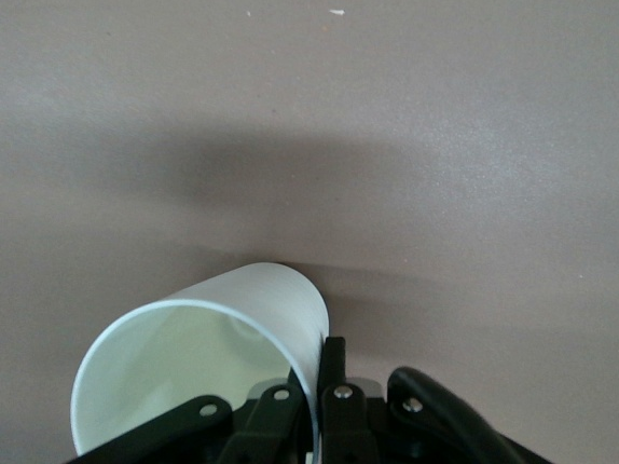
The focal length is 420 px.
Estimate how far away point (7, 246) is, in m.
0.196
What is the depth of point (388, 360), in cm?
19.4
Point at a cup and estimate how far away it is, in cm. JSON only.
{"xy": [231, 333], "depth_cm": 19.5}
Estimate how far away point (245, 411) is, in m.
0.116
